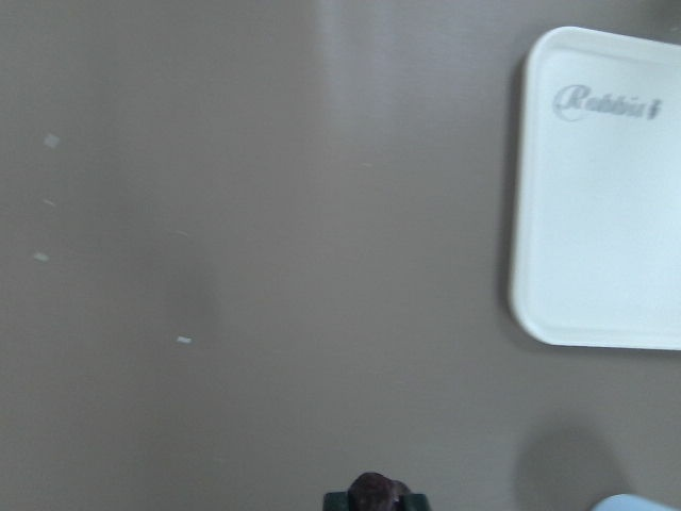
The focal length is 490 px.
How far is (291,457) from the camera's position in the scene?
304mm

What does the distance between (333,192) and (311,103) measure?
2.32 inches

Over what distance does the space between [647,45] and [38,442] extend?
1.600ft

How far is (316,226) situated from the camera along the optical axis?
0.315m

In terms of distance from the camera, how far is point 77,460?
0.923 ft

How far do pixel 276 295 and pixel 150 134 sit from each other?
0.405 ft

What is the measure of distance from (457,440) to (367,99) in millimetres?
232

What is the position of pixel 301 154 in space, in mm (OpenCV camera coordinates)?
(-25, -66, 316)

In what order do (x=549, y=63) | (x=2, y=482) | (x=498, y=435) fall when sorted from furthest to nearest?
(x=549, y=63), (x=498, y=435), (x=2, y=482)

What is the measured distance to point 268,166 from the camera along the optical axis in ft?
1.023

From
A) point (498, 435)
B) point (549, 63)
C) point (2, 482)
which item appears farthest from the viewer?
point (549, 63)

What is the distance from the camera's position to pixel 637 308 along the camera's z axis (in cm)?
35.6

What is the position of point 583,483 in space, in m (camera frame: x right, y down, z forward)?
(0.168, 0.156, 0.341)

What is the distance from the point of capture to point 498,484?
32.9 cm

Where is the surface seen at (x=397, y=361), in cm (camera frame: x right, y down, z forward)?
(3.6, 6.7, 32.0)

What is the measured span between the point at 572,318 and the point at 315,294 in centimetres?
18.2

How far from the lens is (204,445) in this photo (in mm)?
295

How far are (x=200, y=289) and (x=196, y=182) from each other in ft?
0.214

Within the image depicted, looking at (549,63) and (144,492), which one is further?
(549,63)

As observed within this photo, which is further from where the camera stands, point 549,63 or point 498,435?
point 549,63

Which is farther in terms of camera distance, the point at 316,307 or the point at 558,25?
the point at 558,25

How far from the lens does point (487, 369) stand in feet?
1.089

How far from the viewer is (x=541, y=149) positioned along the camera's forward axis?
13.68 inches
